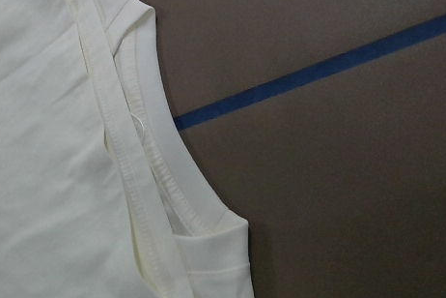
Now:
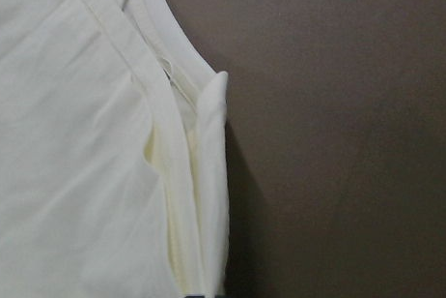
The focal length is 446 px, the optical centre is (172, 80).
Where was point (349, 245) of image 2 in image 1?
out of view
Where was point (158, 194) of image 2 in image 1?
out of view
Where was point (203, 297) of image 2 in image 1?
out of view
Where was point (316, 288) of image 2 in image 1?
out of view
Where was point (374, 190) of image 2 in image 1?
out of view
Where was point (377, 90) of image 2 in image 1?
out of view
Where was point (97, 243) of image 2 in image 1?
out of view
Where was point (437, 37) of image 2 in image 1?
out of view
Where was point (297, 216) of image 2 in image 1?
out of view
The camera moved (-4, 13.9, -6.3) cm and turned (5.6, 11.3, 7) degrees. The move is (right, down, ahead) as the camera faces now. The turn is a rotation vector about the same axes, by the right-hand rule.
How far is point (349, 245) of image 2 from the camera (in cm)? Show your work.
In image 1: out of view, so can't triangulate
Depth by eye ≈ 25.2 cm
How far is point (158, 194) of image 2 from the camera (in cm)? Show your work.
In image 1: out of view, so can't triangulate
Depth by eye ≈ 27.5 cm
